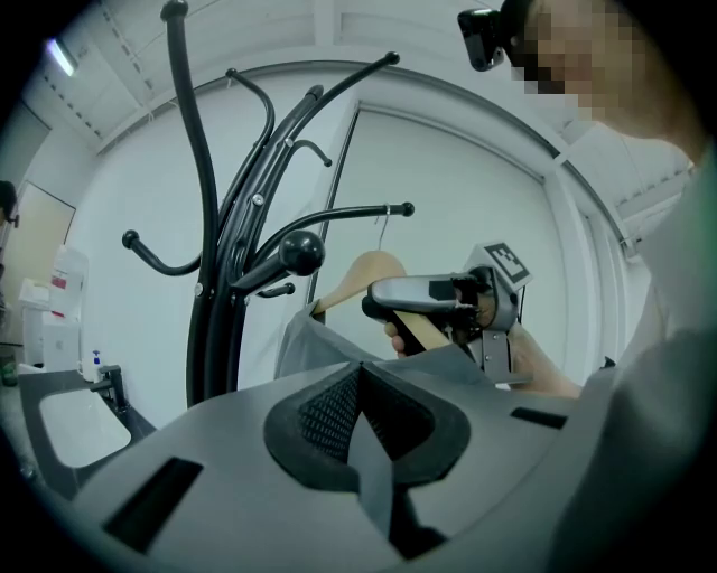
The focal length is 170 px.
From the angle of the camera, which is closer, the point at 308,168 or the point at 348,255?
the point at 308,168

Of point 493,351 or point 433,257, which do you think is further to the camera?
point 433,257

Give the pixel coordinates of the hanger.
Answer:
(359, 274)

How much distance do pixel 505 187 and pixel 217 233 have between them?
131.1 centimetres

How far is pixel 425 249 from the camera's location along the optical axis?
636 mm

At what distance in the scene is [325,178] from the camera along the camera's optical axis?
53.4 cm

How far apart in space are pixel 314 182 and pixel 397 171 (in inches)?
17.67

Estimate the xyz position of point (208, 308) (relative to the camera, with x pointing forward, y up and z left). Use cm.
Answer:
(11.7, -2.0, 13.0)

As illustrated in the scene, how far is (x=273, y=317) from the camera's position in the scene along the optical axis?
0.387 meters

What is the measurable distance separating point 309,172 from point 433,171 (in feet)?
2.013

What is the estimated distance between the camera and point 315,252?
0.218ft

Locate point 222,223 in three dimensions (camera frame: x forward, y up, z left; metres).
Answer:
(0.128, 0.058, 0.129)

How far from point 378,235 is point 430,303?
530mm

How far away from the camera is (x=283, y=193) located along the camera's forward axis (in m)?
0.443

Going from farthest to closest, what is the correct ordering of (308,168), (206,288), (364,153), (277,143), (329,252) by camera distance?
(364,153), (329,252), (308,168), (277,143), (206,288)

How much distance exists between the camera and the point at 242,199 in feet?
0.437

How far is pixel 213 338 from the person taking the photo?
0.118 meters

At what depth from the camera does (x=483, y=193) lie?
71.8cm
